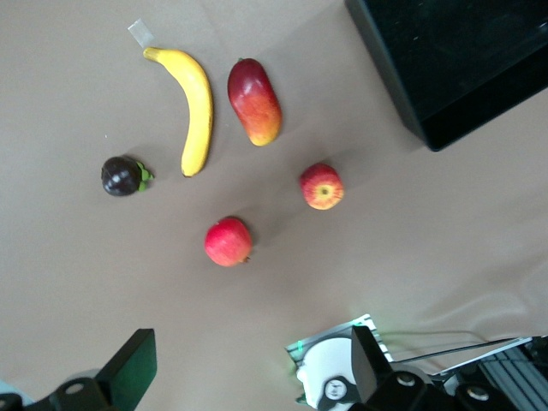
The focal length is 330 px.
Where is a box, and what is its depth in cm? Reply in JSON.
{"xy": [462, 61], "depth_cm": 49.5}
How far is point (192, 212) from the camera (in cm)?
57.7
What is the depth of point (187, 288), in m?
0.64
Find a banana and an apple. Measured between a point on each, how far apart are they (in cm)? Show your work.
Banana: pixel (194, 107), depth ≈ 47.4 cm
Apple: pixel (322, 186), depth ≈ 50.4 cm
Offset across the image ≈ 21.7 cm
Depth offset = 50.4 - 47.4 = 3.0 cm
Total distance = sqrt(offset across the image^2 + depth offset^2) = sqrt(21.7^2 + 3.0^2) = 21.9 cm
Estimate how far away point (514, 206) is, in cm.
60.4
